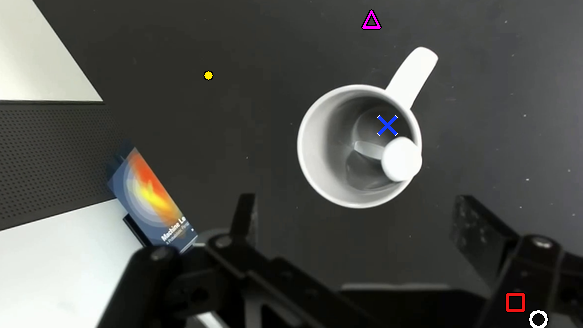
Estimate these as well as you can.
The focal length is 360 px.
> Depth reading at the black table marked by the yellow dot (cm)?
I'd estimate 43.9 cm.
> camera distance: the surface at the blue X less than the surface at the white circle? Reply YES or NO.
NO
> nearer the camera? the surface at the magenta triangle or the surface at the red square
It's the surface at the red square.
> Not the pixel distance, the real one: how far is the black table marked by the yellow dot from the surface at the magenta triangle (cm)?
Around 20.0 cm, point to point.
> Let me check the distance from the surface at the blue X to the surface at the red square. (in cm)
Best guess: 29.3 cm.
